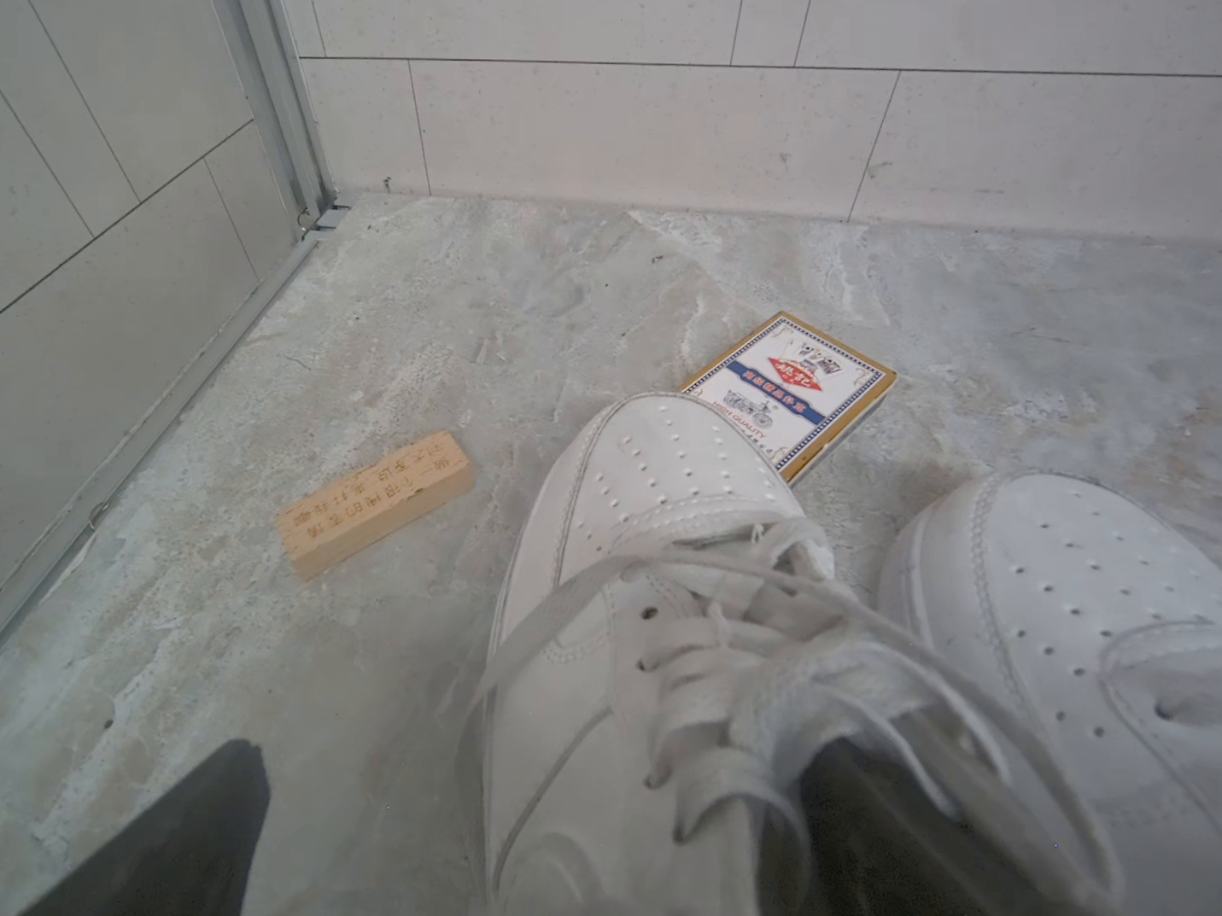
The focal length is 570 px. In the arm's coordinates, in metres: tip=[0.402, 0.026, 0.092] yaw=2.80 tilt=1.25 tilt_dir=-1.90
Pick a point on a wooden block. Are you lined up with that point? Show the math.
Wooden block: pixel (377, 502)
Where the gripper would land if lowered straight down: (550, 863)
Gap right in the image: about -0.064 m
Gap up in the image: about 0.107 m
Image right, in the arm's axes = (cos(yaw), sin(yaw)) = (cos(2.80), sin(2.80)) = (-0.942, 0.335)
Image up, in the arm's axes = (-sin(yaw), cos(yaw)) = (-0.335, -0.942)
Move = gap right * image right + gap up * image up = -0.064 * (-0.942, 0.335) + 0.107 * (-0.335, -0.942) = (0.024, -0.122) m
Goal = tip + move = (0.402, 0.026) + (0.024, -0.122) = (0.426, -0.096) m
Length of the move = sqrt(0.024^2 + (-0.122)^2) = 0.124 m
Lined up (within 0.02 m)? 0.124 >= 0.02, so no
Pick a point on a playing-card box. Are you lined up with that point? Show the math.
Playing-card box: pixel (791, 387)
Where the gripper would land if lowered straight down: (550, 863)
Gap right in the image: about 0.111 m
Gap up in the image: about 0.164 m
Image right, in the arm's axes = (cos(yaw), sin(yaw)) = (cos(2.80), sin(2.80)) = (-0.942, 0.335)
Image up, in the arm's axes = (-sin(yaw), cos(yaw)) = (-0.335, -0.942)
Move = gap right * image right + gap up * image up = 0.111 * (-0.942, 0.335) + 0.164 * (-0.335, -0.942) = (-0.160, -0.117) m
Goal = tip + move = (0.402, 0.026) + (-0.160, -0.117) = (0.242, -0.091) m
Length of the move = sqrt((-0.160)^2 + (-0.117)^2) = 0.198 m
Lined up (within 0.02 m)? 0.198 >= 0.02, so no
